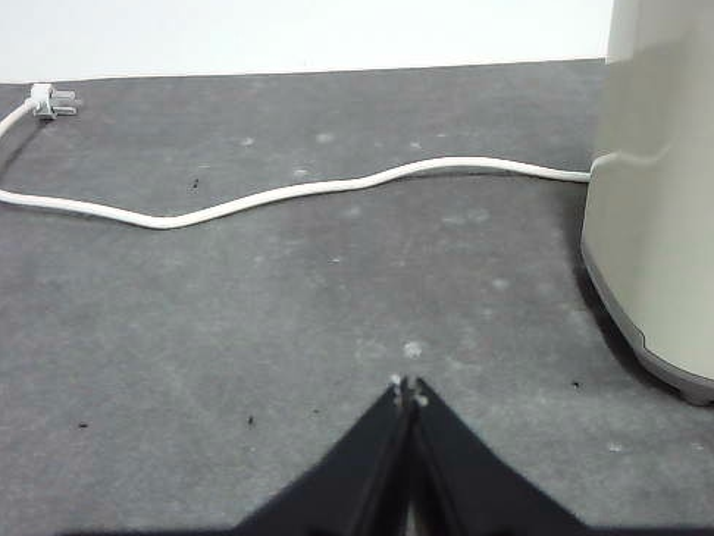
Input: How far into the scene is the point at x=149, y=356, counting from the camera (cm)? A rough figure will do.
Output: 34
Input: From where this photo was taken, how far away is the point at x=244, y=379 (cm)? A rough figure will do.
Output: 32
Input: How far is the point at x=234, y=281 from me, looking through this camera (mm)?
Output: 394
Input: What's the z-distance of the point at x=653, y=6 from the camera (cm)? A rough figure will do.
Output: 25
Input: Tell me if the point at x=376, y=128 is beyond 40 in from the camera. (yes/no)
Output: No.
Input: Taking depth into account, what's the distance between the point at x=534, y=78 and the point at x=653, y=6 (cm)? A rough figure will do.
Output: 45
